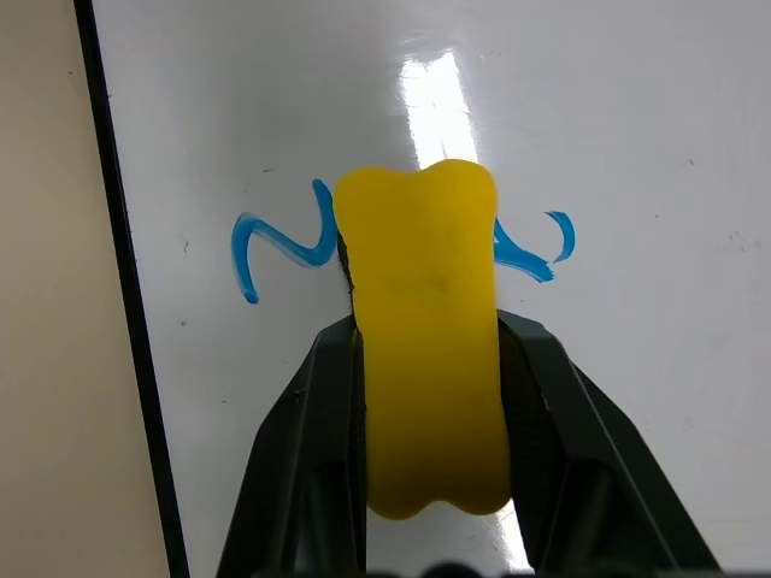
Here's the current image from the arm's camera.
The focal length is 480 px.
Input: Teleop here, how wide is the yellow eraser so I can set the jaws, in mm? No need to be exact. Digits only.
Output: 23
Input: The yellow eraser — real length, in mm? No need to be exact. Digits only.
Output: 58
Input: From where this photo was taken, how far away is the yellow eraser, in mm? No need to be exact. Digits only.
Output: 82
